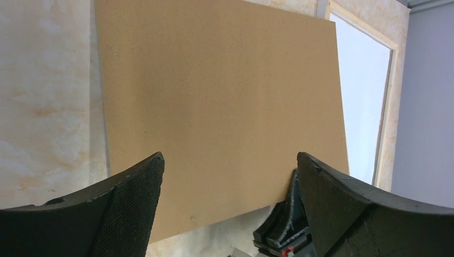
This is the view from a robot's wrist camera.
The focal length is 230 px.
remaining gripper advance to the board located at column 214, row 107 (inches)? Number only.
5.4

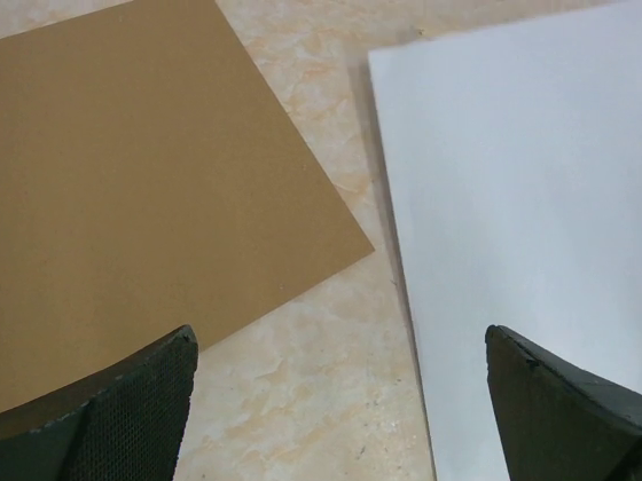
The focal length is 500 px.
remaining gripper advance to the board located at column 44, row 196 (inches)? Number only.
8.2

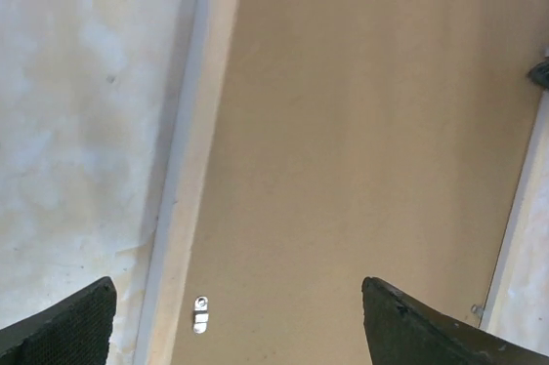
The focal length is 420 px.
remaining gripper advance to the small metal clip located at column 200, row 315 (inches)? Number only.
2.0

